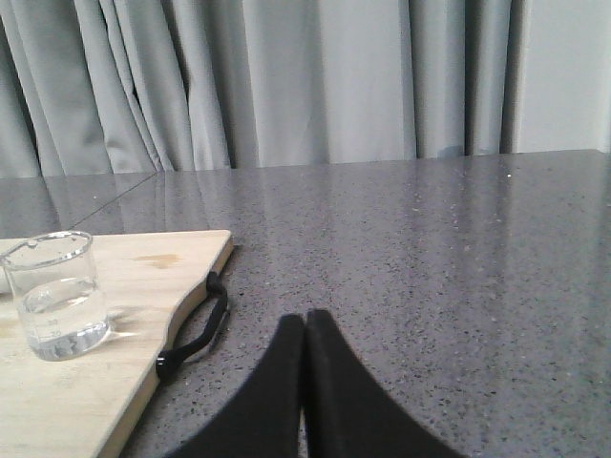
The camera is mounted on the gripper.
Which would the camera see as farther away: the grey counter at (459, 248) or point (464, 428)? The grey counter at (459, 248).
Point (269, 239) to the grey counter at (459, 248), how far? 17.6 cm.
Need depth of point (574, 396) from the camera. 23.2 cm.
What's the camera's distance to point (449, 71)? 67.4 cm.
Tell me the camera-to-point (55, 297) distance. 26.4 cm.
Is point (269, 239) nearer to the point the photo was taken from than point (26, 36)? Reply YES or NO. YES.
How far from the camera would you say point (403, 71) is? 67.7 cm.
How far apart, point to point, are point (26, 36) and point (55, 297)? 60.4 cm.
